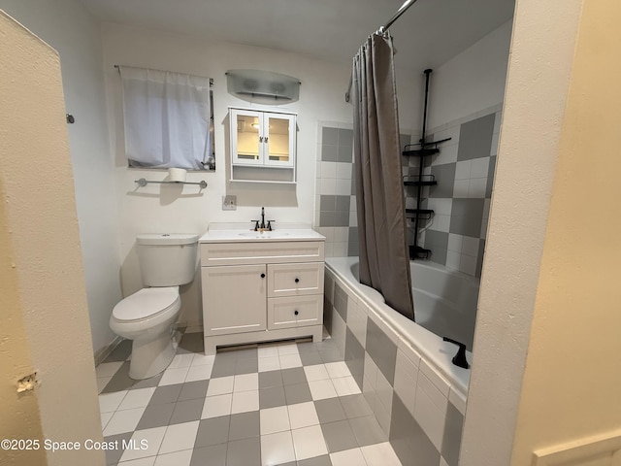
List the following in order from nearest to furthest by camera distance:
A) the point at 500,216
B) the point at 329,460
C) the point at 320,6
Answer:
the point at 500,216, the point at 329,460, the point at 320,6

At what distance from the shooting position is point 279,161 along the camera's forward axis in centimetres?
190

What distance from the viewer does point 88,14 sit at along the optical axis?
1.51 metres

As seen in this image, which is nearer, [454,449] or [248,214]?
[454,449]

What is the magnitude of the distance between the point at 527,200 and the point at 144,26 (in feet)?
7.85

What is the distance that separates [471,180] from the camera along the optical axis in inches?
69.4

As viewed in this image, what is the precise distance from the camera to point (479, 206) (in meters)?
1.70

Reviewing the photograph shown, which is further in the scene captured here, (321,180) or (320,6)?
(321,180)

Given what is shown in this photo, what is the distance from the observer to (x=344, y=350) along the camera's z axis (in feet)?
5.29

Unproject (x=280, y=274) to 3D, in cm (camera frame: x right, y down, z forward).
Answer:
(-21, 29, 169)

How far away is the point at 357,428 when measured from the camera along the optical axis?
1147mm

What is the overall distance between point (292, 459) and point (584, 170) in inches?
52.1

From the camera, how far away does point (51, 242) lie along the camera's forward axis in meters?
0.39

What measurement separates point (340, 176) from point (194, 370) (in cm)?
179

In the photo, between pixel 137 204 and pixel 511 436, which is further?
pixel 137 204

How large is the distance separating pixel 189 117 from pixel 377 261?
1.69m

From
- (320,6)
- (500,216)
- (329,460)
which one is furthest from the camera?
(320,6)

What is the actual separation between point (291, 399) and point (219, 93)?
2114 millimetres

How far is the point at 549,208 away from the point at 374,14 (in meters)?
1.72

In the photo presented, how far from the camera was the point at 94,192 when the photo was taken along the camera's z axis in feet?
5.03

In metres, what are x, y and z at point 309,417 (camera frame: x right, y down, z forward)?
(-0.01, 0.92, 1.19)

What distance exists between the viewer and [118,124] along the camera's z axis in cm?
173

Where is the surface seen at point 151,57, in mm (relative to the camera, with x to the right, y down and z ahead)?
(-1128, -1245, 1710)
